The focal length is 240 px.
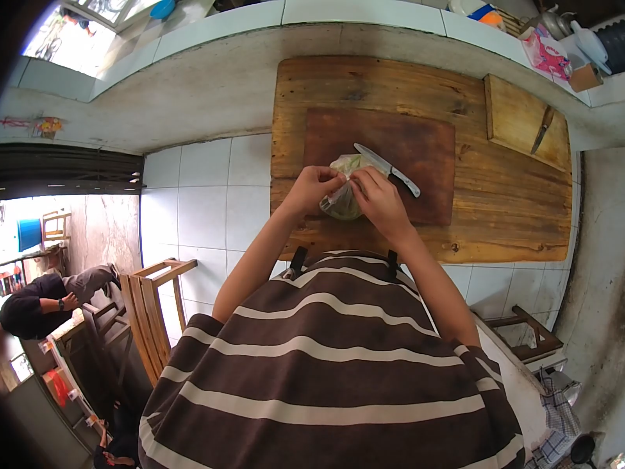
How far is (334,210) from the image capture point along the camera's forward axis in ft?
1.777

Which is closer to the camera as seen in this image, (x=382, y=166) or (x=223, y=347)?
(x=223, y=347)

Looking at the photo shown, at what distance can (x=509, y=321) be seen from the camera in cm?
122.4

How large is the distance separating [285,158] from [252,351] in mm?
495

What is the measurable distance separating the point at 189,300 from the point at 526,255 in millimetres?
2014

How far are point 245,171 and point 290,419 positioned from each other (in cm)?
144.7

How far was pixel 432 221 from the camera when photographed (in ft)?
1.931

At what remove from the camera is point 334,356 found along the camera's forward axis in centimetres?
23.2

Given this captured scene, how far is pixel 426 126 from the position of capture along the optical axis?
21.35 inches

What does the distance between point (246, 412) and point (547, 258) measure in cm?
104.2

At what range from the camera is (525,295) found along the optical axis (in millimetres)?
1386

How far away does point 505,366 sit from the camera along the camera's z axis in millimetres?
789

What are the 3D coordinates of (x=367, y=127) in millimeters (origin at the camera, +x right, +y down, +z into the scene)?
(134, -274, 561)

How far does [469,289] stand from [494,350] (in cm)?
56.1

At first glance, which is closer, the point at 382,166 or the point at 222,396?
the point at 222,396

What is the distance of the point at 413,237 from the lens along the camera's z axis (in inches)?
15.65

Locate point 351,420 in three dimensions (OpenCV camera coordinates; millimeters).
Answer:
(29, 158, 158)

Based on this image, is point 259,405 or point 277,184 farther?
point 277,184

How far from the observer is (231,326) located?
0.989ft

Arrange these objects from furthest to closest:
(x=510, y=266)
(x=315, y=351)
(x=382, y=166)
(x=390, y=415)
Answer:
(x=510, y=266), (x=382, y=166), (x=315, y=351), (x=390, y=415)

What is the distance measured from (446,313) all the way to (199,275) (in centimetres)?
162.4

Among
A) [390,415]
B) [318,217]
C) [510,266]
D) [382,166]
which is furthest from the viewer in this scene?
[510,266]

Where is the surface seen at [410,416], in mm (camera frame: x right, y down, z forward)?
(83, 164, 157)
